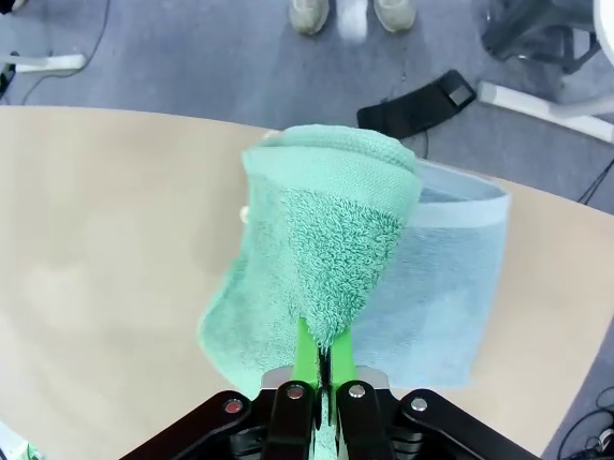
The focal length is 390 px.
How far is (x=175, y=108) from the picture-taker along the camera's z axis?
1279 mm

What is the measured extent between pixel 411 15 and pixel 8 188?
1094mm

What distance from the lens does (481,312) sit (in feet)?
0.908

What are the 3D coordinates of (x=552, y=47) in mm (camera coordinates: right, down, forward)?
(737, -563, 917)

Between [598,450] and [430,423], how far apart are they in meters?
1.761

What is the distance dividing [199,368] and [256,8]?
1.182 meters

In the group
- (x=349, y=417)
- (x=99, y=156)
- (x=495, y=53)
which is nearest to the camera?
(x=349, y=417)

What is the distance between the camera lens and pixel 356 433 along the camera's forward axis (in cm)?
8.6

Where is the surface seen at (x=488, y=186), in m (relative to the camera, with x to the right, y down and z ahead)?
(0.135, -0.034, 0.267)

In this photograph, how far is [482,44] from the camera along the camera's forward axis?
1018 mm

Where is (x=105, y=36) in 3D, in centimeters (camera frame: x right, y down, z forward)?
(-81.1, -79.1, 128.9)

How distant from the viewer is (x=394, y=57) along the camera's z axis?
1090 millimetres

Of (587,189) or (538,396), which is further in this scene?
(587,189)

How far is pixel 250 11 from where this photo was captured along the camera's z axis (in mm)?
1156

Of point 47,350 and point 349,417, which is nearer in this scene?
point 349,417

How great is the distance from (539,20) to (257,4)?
0.877 metres

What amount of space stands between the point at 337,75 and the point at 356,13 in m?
0.219

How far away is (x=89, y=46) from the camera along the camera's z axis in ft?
4.309

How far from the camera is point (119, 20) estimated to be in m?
1.263

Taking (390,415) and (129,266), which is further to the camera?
(129,266)

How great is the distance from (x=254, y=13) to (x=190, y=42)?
25.2cm

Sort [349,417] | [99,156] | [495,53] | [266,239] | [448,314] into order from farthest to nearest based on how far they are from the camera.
[495,53]
[99,156]
[448,314]
[266,239]
[349,417]

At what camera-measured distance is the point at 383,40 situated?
3.564 feet
